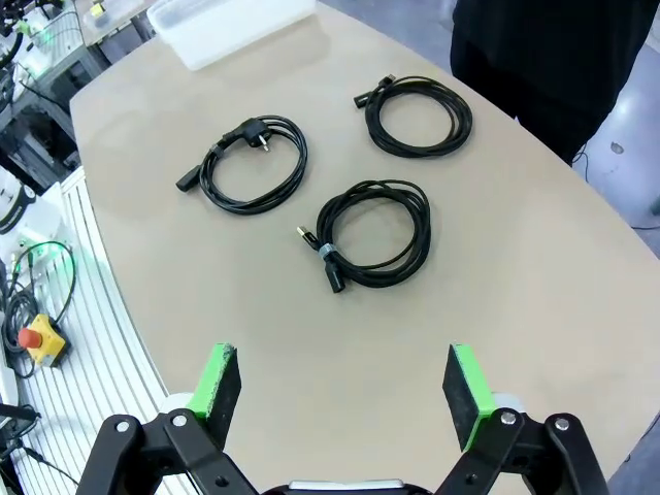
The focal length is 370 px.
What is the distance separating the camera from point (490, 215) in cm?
43.1

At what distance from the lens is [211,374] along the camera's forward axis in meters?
0.114

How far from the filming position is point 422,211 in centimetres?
42.8

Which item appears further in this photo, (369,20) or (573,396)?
(369,20)

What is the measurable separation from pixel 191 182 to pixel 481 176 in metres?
0.399

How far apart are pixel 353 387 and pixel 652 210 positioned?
1.752m

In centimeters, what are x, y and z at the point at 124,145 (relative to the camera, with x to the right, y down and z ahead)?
(-37.8, -20.3, 58.8)

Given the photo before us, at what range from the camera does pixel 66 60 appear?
120.3 cm

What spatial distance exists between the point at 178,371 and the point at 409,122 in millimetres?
456

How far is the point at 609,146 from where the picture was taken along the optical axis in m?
1.432

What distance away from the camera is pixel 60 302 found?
0.647 metres

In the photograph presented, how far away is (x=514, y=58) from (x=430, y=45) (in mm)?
1684

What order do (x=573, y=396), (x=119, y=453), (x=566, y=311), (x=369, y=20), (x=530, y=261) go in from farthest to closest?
(x=369, y=20)
(x=530, y=261)
(x=566, y=311)
(x=573, y=396)
(x=119, y=453)

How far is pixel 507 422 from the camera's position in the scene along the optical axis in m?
0.087

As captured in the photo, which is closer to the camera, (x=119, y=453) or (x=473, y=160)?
(x=119, y=453)

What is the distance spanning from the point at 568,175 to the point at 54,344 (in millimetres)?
911

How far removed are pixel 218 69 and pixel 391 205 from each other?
45.0cm

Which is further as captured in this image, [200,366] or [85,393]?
[85,393]

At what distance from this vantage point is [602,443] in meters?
0.299

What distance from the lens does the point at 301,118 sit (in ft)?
1.768

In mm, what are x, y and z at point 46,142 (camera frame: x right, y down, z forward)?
(-1763, -707, 1754)

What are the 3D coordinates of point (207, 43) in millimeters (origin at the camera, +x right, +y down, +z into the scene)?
(-231, -396, 589)

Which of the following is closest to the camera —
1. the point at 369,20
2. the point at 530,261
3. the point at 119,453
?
the point at 119,453
